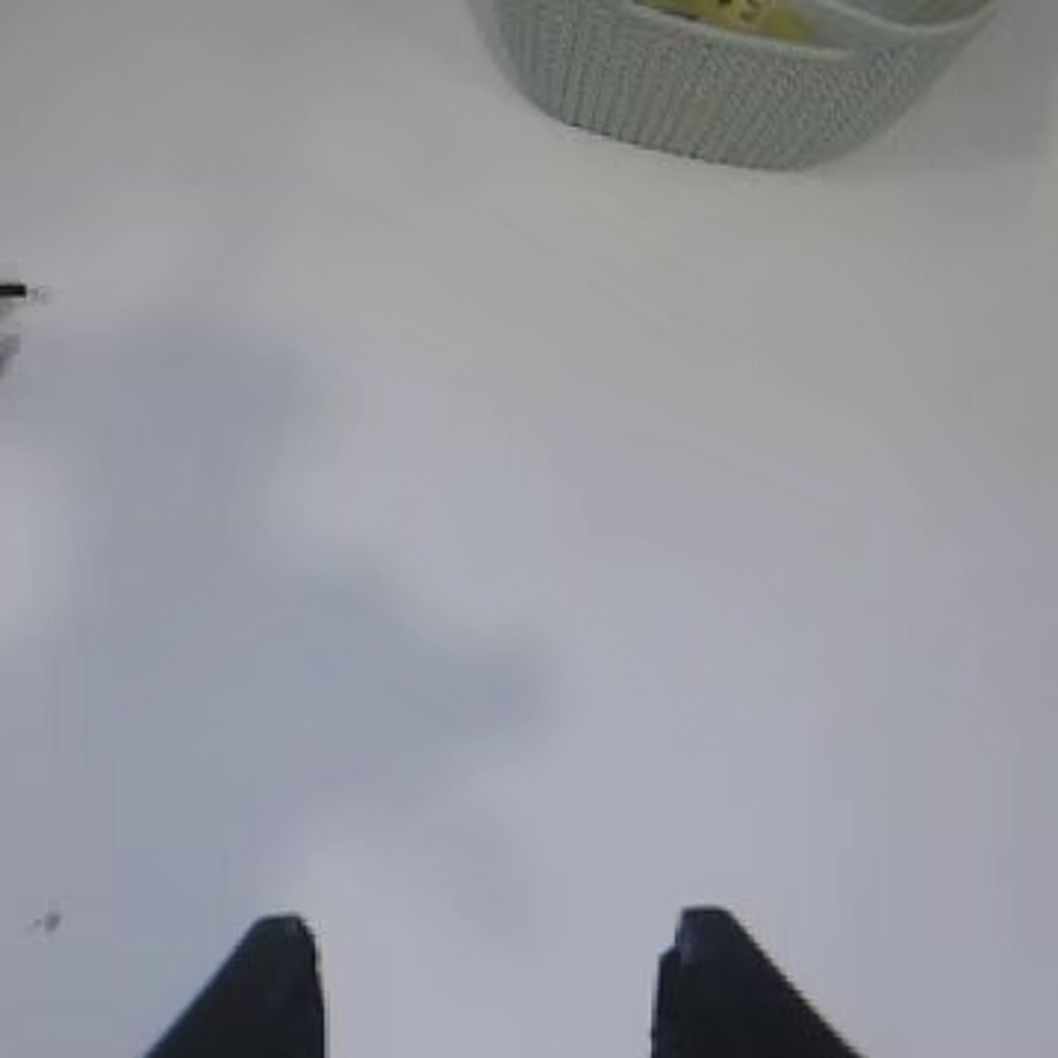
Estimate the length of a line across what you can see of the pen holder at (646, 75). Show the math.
Real size ~ 12.5 cm
Edge pixels: (523, 83), (929, 83)
Size in the image = 929 - 523 = 406 px
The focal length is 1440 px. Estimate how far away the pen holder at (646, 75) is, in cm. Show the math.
Depth = focal length * real size / size in the image = 1440 * 12.5 / 406 = 44.3 cm
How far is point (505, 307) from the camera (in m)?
0.46
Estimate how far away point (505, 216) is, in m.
0.47
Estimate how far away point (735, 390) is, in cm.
46.1
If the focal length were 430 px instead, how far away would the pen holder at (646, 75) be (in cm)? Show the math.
Depth = focal length * real size / size in the image = 430 * 12.5 / 406 = 13.2 cm
